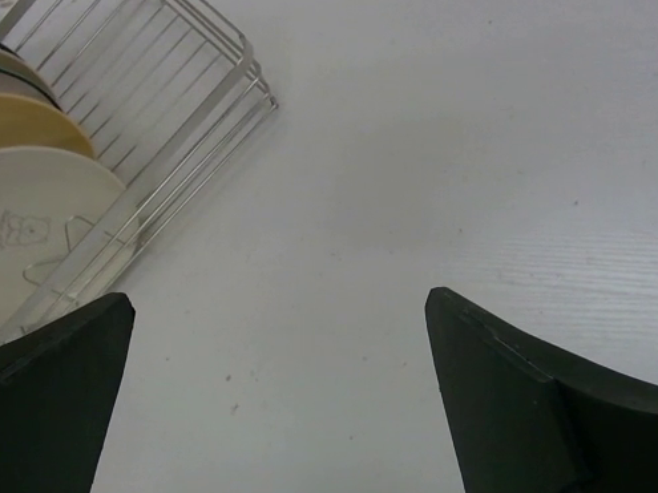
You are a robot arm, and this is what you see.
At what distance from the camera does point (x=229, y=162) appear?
Around 52.7 cm.
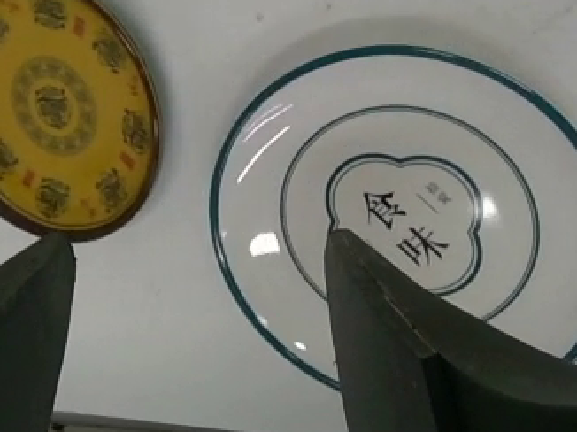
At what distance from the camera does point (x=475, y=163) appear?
Around 30.8 cm.
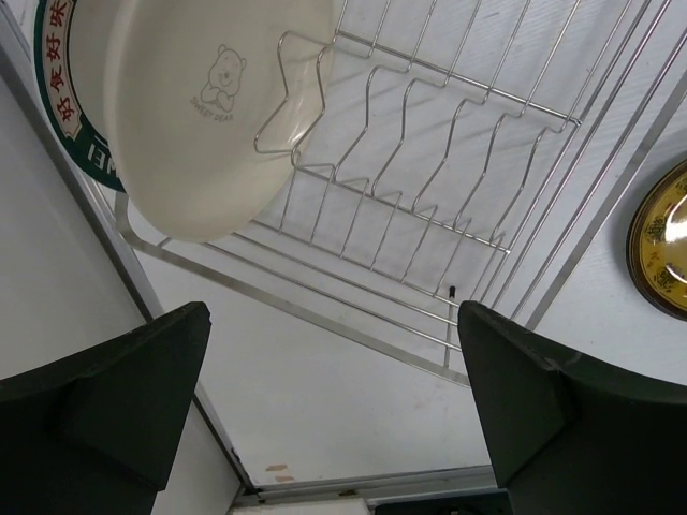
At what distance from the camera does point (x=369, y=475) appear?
Around 49.6 cm.
